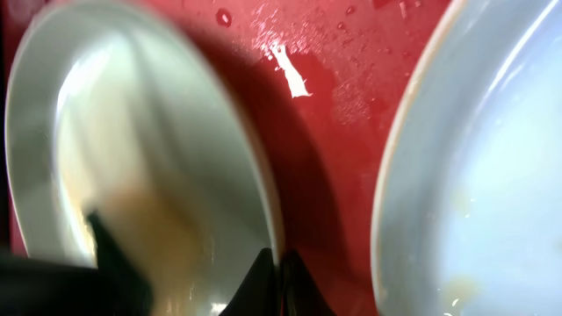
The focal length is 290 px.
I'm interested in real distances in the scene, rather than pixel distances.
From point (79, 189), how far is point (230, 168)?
0.114m

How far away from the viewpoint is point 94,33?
129 mm

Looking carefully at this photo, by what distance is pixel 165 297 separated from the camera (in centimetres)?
12.5

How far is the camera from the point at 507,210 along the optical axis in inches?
2.67

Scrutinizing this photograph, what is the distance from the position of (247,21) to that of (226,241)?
84 mm

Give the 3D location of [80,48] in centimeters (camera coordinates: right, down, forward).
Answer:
(-9.6, -5.3, 13.7)

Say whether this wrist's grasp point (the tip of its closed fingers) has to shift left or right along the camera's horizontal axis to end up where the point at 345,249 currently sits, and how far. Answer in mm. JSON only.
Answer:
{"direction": "right", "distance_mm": 22}

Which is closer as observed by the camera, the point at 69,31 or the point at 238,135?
the point at 238,135

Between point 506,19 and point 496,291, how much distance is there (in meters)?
0.065

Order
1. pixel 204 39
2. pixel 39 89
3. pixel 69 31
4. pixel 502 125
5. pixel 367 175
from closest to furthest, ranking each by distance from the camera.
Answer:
pixel 502 125, pixel 367 175, pixel 204 39, pixel 69 31, pixel 39 89

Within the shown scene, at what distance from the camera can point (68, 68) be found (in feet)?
0.483

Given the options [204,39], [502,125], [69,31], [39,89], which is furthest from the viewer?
[39,89]

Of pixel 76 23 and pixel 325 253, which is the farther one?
pixel 76 23

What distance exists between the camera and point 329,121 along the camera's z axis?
3.55 inches

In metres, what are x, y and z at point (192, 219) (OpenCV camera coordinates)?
(-0.037, 0.027, 0.124)

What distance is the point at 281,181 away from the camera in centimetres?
10.2

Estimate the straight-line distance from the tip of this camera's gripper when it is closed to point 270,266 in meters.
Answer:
0.017

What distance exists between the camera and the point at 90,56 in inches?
5.39

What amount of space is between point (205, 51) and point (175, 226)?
0.077 m

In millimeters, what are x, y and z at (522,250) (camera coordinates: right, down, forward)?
(58, 22, 68)

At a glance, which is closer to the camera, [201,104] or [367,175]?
[367,175]

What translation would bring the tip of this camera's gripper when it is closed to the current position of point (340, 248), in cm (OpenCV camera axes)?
(2.1, -0.4, 0.0)

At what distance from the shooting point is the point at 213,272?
0.122m

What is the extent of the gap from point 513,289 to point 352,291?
0.044 metres

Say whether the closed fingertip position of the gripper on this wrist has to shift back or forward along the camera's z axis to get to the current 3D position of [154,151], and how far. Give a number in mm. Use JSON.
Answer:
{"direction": "forward", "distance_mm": 35}

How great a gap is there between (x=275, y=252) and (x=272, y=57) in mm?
66

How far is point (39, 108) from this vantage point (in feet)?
0.529
